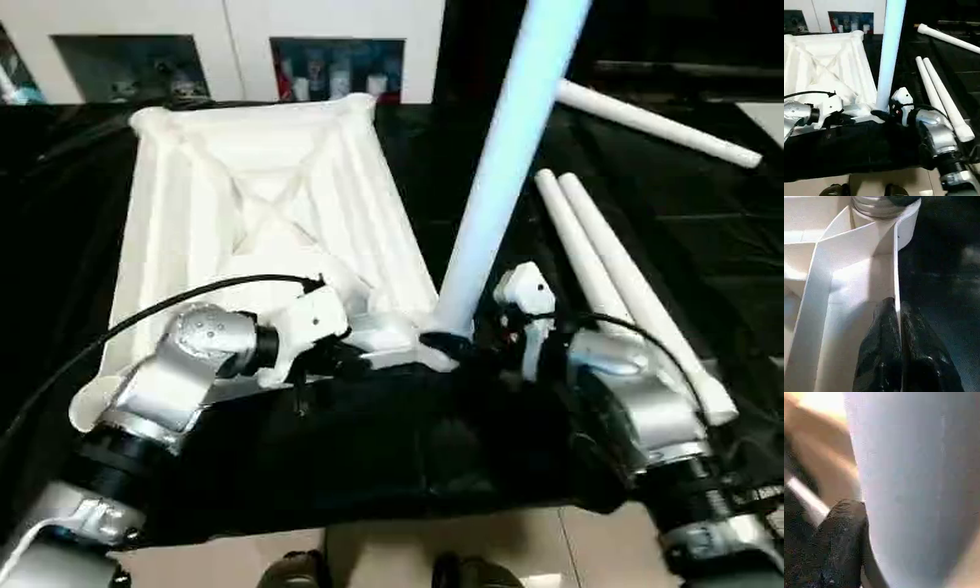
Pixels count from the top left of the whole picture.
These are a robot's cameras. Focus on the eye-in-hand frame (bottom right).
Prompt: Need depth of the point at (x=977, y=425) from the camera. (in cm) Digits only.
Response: 4.4

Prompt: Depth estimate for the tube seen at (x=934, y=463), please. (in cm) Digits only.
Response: 5.0

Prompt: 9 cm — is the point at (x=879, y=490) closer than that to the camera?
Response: Yes

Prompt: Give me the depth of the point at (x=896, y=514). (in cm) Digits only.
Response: 6.2

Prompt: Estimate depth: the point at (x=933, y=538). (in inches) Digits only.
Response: 2.5

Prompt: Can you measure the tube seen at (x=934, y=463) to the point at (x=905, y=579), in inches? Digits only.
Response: 1.5

